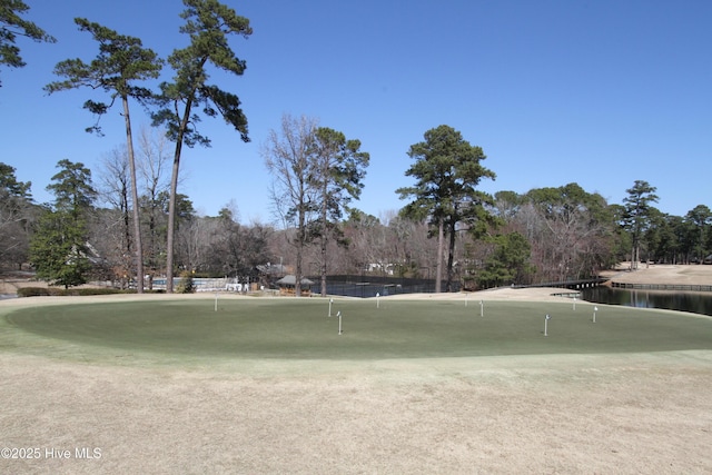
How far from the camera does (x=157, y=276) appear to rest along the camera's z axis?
162ft

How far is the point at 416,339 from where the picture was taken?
41.9ft

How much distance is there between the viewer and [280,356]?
9.62 meters

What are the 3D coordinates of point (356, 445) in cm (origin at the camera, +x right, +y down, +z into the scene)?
(1, 229, 512)

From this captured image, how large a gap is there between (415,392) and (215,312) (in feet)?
41.3

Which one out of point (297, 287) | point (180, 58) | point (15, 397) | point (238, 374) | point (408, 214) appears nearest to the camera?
point (15, 397)

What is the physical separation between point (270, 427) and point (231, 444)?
58 centimetres

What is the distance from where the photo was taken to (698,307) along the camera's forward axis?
4738 cm

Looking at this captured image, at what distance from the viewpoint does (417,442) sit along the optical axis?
5277 millimetres

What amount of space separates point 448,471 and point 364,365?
13.4 ft

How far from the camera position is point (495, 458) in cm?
492

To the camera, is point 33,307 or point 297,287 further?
point 297,287

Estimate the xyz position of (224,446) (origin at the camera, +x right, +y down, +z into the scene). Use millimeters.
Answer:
(-1404, 2228, 4949)

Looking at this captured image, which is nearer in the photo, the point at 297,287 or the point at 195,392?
the point at 195,392

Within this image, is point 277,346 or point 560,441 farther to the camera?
point 277,346

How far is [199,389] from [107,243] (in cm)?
4697

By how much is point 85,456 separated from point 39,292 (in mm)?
27844

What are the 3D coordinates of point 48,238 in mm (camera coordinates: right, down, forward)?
(-23444, 85, 35406)

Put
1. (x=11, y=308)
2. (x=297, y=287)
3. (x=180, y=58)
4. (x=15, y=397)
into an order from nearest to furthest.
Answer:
(x=15, y=397), (x=11, y=308), (x=180, y=58), (x=297, y=287)

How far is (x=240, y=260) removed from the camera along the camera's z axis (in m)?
53.4

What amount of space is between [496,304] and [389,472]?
2063 centimetres

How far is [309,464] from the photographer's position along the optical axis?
465 cm

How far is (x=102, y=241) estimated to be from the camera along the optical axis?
49.5 metres
